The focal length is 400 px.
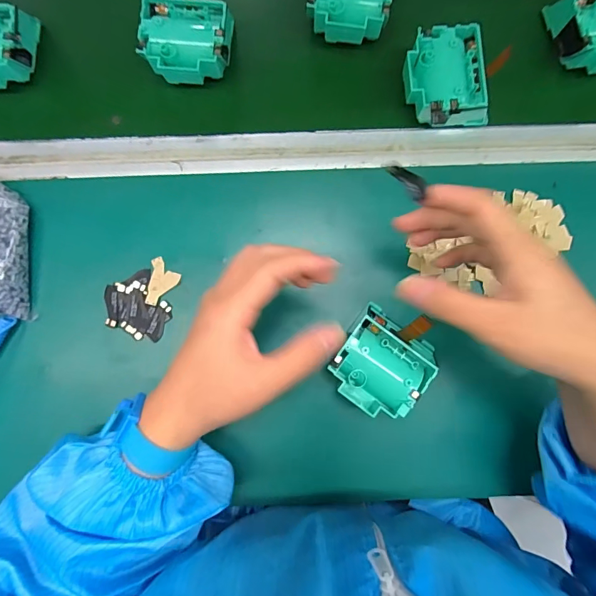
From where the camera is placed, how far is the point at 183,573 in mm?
244

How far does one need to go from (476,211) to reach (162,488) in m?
0.267

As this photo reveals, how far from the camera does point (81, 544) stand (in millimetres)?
246

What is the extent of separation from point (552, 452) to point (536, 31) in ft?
1.294

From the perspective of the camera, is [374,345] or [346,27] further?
[346,27]

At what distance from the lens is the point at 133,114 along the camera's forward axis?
0.394m

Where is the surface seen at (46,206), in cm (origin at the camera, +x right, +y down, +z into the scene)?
(-23.4, -8.6, 37.1)

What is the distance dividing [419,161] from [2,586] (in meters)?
0.450

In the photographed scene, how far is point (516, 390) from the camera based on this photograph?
0.363m

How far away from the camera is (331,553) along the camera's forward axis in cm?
25.0

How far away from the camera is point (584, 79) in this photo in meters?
0.382

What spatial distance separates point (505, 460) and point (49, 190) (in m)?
0.493

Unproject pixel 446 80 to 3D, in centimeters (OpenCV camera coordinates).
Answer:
(12.8, -18.8, 34.3)

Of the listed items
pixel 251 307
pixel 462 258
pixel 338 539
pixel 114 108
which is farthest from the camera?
pixel 114 108

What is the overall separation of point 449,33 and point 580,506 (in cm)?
38.1

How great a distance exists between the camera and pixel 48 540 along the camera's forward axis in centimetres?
25.6

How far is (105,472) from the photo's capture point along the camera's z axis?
10.24 inches

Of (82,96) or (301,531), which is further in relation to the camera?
(82,96)

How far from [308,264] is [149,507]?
7.28 inches

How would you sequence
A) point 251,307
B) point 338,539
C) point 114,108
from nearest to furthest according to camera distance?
point 251,307 → point 338,539 → point 114,108

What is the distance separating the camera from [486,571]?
0.242 metres

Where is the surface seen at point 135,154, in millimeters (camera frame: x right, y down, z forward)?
(-153, -135, 375)
